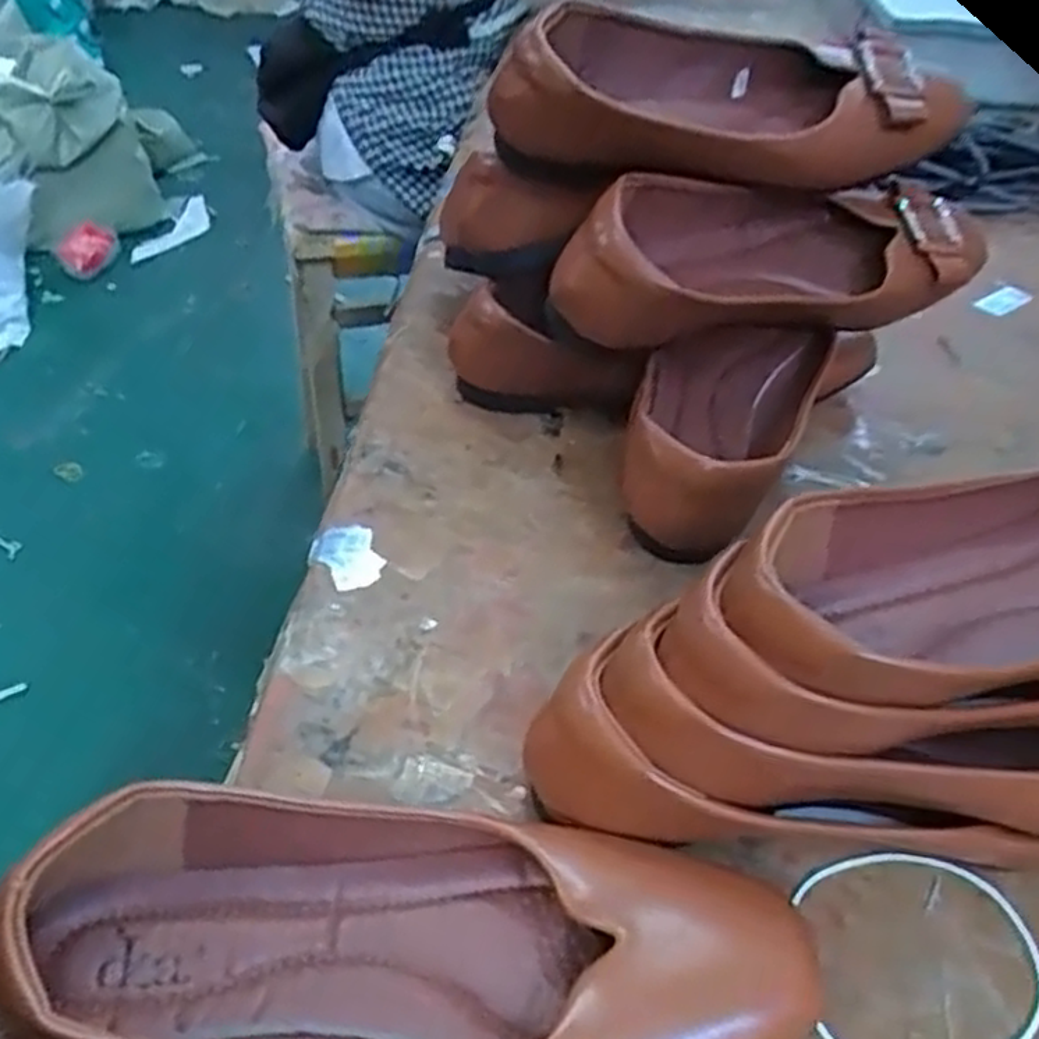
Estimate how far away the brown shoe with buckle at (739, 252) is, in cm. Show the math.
Endpoints: (556, 260), (986, 260)
Physical span ≈ 20.2 cm
Span in the image = 986 − 556 = 430 px
Focal length ≈ 980 px
Depth = focal length × physical span / span in the image = 980 × 20.2 / 430 = 46.0 cm
